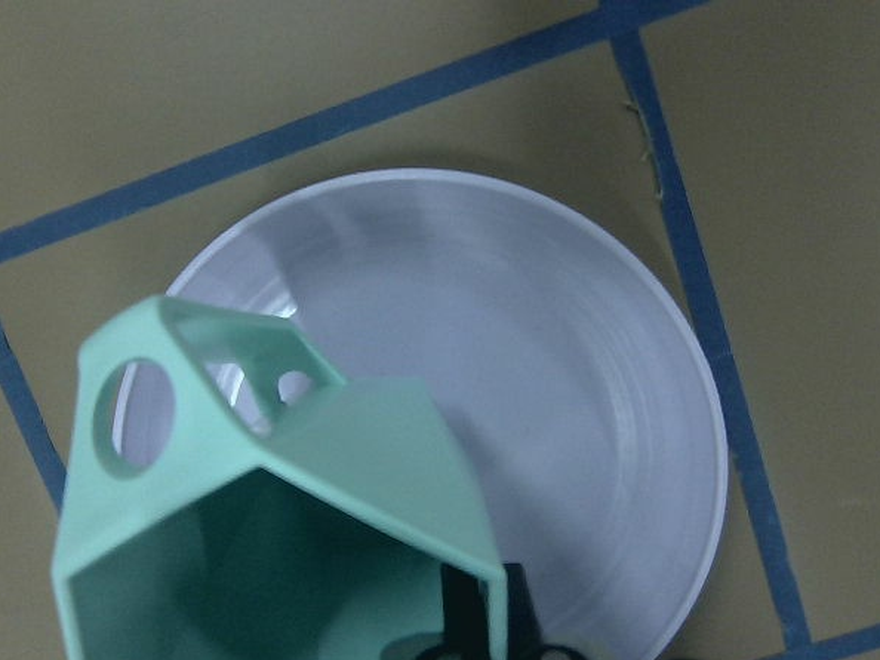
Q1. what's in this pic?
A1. A mint green plastic part with round holes is held over a pale round dish, which sits on a tan surface marked with blue lines.

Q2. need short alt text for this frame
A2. A mint green hollow plastic piece with round holes in front of a round, pale dish.

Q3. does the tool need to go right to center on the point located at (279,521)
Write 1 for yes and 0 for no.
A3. 0

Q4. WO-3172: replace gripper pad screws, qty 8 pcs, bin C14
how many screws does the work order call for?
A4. It calls for 8 pcs.

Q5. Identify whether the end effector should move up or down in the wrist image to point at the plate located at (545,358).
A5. up

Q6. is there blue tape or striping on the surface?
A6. Yes, blue lines run across the tan surface.

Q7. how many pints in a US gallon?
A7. 8 US pints

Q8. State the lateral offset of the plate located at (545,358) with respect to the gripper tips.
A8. 2.7 cm right

